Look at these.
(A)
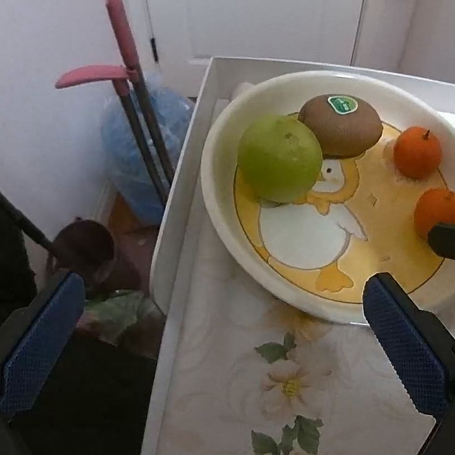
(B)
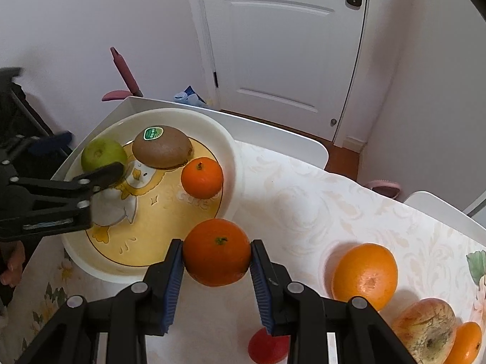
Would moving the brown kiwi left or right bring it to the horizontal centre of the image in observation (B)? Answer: right
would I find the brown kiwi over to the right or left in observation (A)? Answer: right
